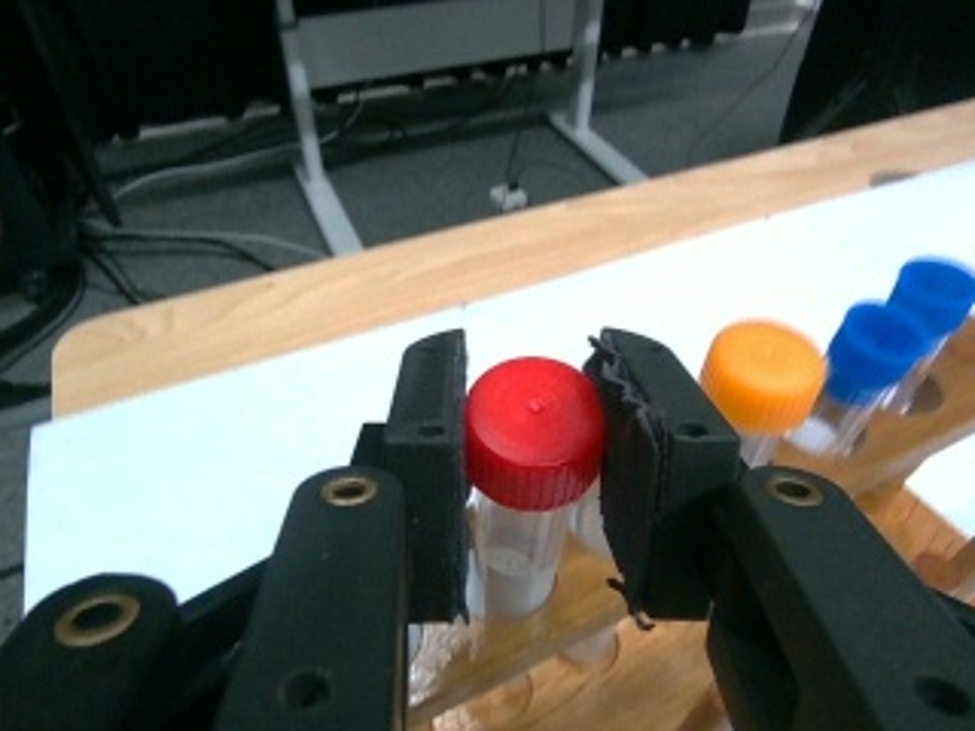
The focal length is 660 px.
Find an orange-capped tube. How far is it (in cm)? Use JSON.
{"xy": [763, 370], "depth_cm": 12.1}
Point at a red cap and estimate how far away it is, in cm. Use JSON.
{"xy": [534, 418], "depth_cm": 9.3}
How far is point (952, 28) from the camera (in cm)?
121.5
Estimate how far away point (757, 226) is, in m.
0.390
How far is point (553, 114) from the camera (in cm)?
191.6
